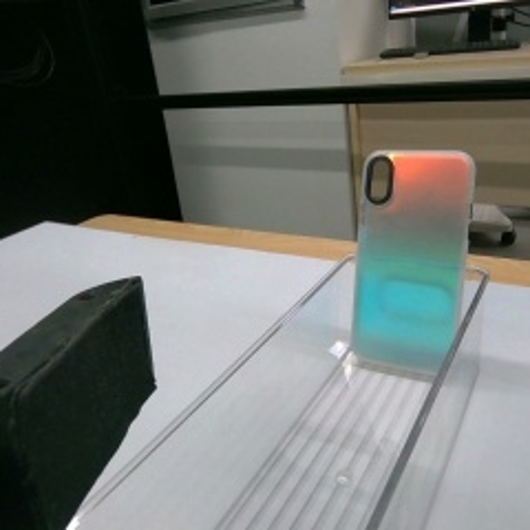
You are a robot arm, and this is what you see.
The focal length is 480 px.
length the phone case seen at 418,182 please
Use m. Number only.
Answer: 0.147
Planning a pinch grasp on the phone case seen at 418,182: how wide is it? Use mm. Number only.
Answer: 70
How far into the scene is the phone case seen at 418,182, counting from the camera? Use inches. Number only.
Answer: 12.1
